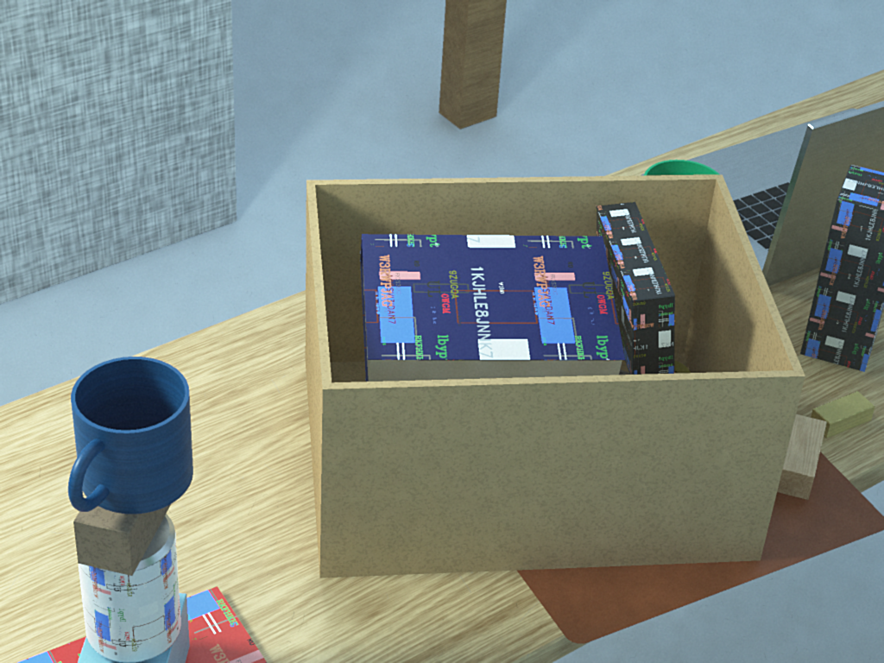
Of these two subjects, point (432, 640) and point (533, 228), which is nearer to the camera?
point (432, 640)

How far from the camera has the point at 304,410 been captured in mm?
1695

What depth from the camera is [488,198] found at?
1642 millimetres

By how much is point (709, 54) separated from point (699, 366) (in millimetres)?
2130

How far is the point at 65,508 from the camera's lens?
1573 millimetres

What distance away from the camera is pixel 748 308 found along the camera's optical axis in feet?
5.12

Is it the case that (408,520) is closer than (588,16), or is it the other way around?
(408,520)

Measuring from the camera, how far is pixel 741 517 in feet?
5.02

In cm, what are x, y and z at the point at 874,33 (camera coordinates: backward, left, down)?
(-385.6, -96.8, -66.7)

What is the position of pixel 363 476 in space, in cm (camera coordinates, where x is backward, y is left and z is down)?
(-145.1, 6.6, 12.2)

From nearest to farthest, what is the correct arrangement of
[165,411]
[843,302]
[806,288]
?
[165,411]
[843,302]
[806,288]

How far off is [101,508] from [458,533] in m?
0.37

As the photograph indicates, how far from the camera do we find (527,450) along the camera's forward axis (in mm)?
1451

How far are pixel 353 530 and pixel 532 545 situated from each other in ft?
0.53

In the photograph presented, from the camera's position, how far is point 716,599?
2495mm

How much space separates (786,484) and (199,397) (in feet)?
1.88

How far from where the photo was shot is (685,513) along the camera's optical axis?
1520 mm
